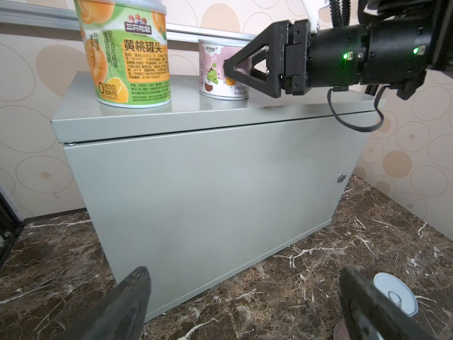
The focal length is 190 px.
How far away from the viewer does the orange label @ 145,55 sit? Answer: 7.0 inches.
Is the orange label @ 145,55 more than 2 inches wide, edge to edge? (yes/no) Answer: No.
